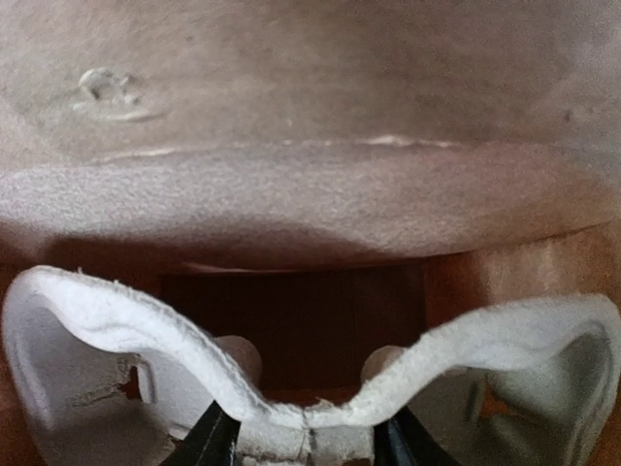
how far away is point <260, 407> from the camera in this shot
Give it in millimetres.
62

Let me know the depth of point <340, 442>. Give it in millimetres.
61

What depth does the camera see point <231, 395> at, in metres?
0.062

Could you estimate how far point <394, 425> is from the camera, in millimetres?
69

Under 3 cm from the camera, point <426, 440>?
no

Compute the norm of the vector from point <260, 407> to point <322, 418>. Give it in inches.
0.5

